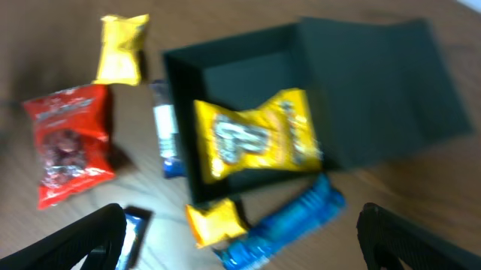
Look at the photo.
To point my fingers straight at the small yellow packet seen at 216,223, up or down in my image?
down

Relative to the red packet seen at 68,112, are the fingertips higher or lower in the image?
lower

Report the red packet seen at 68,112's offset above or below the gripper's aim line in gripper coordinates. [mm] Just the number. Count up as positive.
-44

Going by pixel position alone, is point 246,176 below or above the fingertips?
above

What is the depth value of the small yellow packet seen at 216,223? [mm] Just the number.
312

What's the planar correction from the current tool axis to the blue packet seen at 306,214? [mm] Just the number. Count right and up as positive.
(+83, -143)

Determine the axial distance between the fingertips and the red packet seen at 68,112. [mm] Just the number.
250

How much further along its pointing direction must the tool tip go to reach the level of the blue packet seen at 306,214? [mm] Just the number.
161

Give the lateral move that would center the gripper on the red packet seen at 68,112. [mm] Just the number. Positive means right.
-243

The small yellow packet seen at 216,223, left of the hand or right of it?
left

